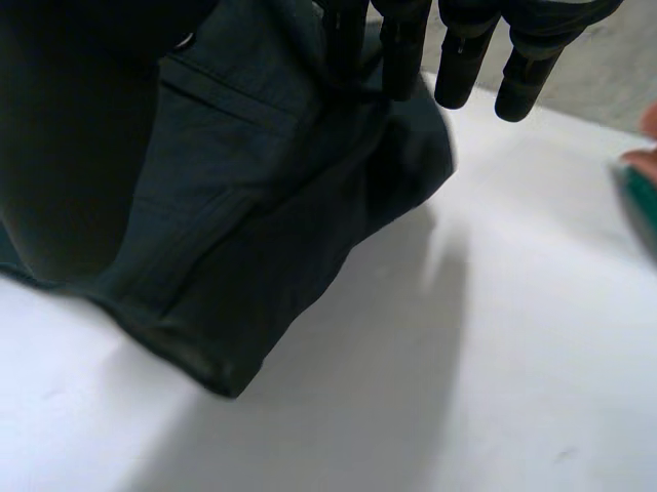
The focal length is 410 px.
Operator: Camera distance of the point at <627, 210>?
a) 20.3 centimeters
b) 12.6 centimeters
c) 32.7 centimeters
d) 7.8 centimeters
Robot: c)
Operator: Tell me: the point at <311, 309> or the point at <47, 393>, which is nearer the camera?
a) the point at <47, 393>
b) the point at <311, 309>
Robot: a)
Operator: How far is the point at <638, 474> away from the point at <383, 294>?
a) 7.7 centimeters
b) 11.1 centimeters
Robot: b)
